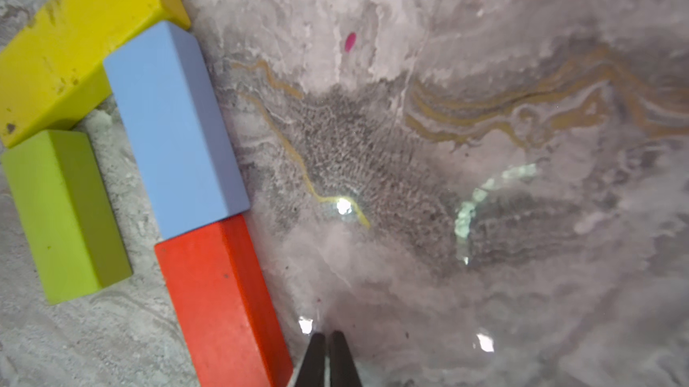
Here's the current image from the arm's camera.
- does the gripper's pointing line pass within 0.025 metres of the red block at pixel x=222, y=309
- No
